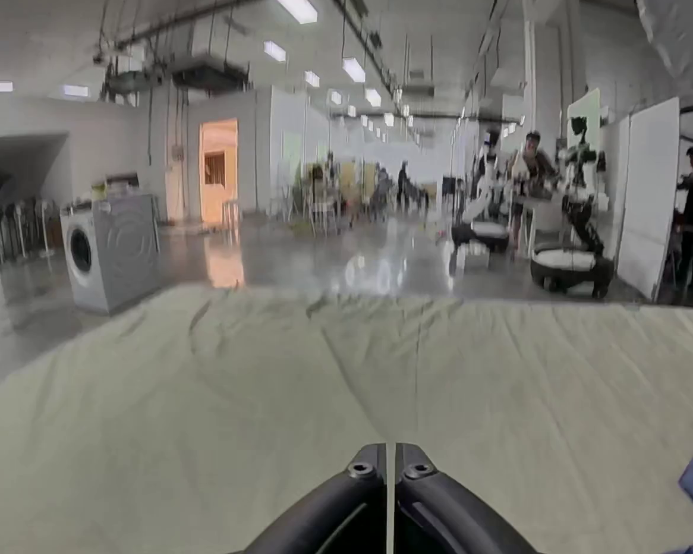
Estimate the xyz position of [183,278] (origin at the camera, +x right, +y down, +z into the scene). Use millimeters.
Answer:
(-1743, -4, 3393)

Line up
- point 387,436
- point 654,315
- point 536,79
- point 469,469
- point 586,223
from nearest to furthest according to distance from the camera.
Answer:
1. point 469,469
2. point 387,436
3. point 654,315
4. point 586,223
5. point 536,79

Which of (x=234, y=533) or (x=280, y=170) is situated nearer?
(x=234, y=533)

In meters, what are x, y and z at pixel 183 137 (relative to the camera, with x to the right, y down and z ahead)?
(-3.796, -3.224, 6.915)

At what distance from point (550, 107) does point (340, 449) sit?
21.001 feet

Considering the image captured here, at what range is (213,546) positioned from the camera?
0.854 feet

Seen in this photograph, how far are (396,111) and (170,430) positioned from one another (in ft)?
25.316

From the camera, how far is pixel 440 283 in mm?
2873

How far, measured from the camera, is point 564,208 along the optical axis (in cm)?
241.0

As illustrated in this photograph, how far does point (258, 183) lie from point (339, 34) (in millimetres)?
3645

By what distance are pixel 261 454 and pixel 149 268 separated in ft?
8.145

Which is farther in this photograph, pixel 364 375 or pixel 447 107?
pixel 447 107

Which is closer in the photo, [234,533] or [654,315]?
[234,533]

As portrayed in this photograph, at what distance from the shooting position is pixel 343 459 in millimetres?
392

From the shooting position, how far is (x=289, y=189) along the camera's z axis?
706.1 cm

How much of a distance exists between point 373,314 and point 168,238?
5974 mm

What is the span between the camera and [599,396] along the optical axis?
460 mm

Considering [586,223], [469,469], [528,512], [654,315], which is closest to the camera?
[528,512]

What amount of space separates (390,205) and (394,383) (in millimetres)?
6598

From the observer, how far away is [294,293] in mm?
1048

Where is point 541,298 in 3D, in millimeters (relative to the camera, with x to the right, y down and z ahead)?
(1522, 156, 2358)

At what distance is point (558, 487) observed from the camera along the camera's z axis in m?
0.301

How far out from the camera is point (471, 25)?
5544 millimetres
